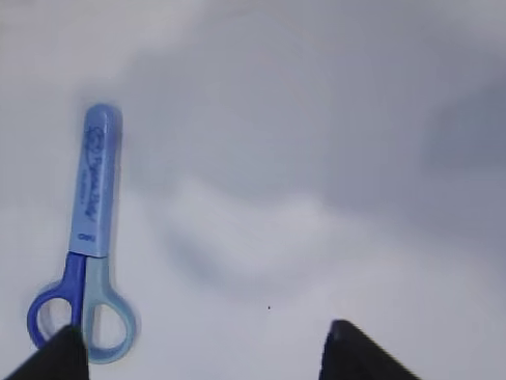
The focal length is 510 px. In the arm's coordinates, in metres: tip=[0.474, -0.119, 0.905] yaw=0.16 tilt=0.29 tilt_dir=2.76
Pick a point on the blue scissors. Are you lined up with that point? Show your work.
Blue scissors: pixel (90, 207)
Where the gripper would land: (258, 220)
Gap right in the picture ≈ -0.075 m
Gap up in the picture ≈ 0.004 m
Picture right, in the arm's axes = (cos(yaw), sin(yaw)) = (cos(0.16), sin(0.16)) = (0.987, 0.159)
Picture up, in the arm's axes = (-sin(yaw), cos(yaw)) = (-0.159, 0.987)
Move = gap right × picture right + gap up × picture up = -0.075 × (0.987, 0.159) + 0.004 × (-0.159, 0.987) = (-0.075, -0.008) m
Goal = tip + move = (0.474, -0.119) + (-0.075, -0.008) = (0.399, -0.127) m
Length of the move = √((-0.075)² + (-0.008)²) = 0.075 m
Lined up (within 0.02 m)? 0.075 ≥ 0.02, so no
